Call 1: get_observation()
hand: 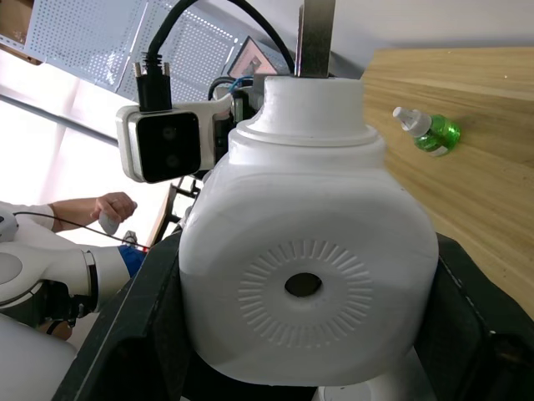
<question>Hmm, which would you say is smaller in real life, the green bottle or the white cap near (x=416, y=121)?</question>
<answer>The white cap.</answer>
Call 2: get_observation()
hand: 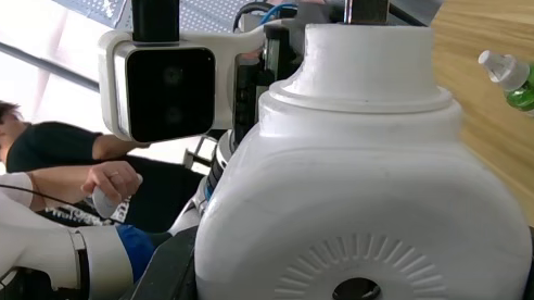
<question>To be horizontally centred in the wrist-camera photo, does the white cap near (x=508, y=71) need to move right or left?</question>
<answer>Left.</answer>
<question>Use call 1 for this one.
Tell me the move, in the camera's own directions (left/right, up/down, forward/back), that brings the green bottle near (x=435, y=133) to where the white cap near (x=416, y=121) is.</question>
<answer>0.025 metres to the left, 0.013 metres up, 0.005 metres back.</answer>
